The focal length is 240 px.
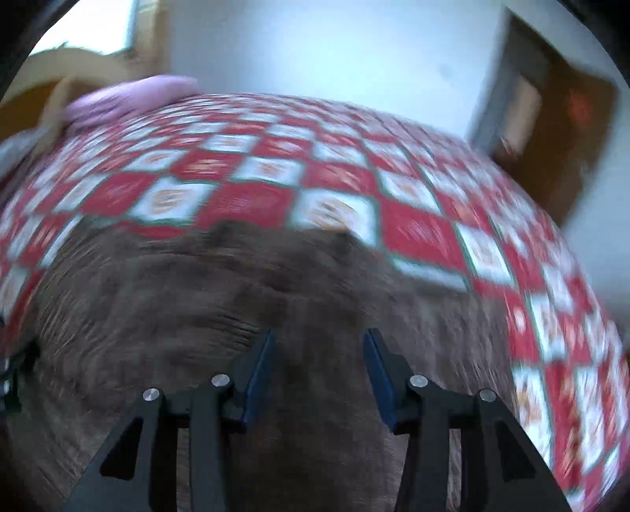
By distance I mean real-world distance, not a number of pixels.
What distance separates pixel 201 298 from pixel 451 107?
220.2 cm

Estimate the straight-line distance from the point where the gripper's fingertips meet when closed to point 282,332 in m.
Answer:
0.023

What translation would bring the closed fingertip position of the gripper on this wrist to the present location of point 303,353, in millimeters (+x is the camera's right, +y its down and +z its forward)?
(-9, 11, 3)

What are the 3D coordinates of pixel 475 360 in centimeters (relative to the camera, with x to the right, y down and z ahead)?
(11.1, 6.3, 13.5)

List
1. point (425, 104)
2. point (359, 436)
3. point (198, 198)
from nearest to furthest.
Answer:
point (359, 436), point (198, 198), point (425, 104)

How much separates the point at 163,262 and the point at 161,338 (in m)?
0.067

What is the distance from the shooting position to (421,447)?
46 millimetres

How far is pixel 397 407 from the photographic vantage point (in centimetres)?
6.7

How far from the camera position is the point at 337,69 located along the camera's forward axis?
1324 mm

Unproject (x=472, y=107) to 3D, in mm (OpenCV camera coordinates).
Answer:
(1305, -1375, 1370)

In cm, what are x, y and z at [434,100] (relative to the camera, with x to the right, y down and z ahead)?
(93.4, -135.9, 140.6)

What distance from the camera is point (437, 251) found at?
0.224 metres

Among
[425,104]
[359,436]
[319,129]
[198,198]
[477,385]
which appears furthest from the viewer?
[425,104]

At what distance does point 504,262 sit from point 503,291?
2.36 inches

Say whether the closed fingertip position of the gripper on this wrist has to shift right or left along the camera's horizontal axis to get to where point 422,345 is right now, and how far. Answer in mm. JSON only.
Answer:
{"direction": "right", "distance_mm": 67}

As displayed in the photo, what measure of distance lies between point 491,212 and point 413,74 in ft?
5.682

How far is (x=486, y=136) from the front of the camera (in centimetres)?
269.7

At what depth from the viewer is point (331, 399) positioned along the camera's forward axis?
11.7 cm

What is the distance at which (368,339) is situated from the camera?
10.4cm

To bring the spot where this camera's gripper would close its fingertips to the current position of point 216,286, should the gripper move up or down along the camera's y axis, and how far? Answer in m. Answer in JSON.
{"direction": "up", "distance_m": 0.026}

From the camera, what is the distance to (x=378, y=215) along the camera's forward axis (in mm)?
248

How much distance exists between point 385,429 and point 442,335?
0.245 ft

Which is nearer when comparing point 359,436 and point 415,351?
point 359,436

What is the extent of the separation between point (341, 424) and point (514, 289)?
25.1cm

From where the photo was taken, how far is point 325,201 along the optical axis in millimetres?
256

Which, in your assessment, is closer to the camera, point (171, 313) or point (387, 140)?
point (171, 313)

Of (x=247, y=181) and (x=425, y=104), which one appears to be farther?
(x=425, y=104)
